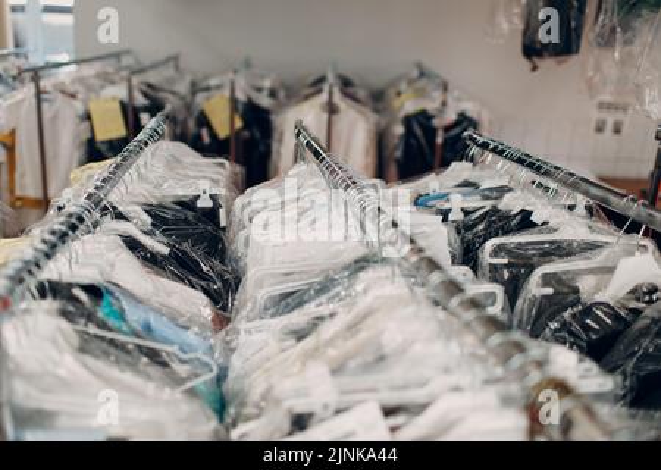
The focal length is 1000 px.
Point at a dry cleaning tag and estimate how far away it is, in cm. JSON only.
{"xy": [221, 116], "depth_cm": 472.0}
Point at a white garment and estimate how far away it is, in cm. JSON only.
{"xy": [56, 144], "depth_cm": 459.6}
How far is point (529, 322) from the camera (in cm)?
264.7
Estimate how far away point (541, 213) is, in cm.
294.0
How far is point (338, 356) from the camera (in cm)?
220.8
